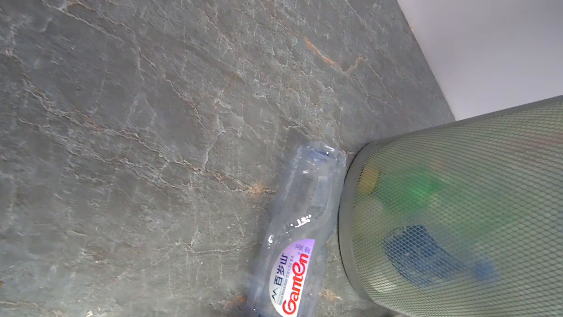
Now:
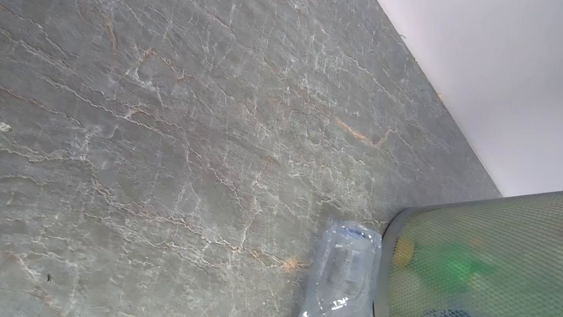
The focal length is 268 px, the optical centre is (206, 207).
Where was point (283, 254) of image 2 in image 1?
[248, 179]
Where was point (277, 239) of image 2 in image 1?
[242, 163]
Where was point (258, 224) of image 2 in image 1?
[222, 145]
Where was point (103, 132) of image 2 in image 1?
[33, 23]
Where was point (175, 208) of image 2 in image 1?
[128, 121]
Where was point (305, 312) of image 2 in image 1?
[270, 236]
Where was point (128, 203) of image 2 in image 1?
[70, 110]
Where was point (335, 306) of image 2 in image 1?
[298, 224]
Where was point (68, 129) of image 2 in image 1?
out of view
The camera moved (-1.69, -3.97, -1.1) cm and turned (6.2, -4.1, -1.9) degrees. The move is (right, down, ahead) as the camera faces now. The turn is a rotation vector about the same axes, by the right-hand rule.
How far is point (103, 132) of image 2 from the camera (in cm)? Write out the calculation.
Match in image 1: (33, 23)
Lens distortion: small, but non-square pixels can throw off triangulation
Depth ≈ 19.5 cm
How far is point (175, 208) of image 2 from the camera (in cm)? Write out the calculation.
Match in image 1: (128, 121)
Lens distortion: small, but non-square pixels can throw off triangulation
Depth ≈ 21.7 cm
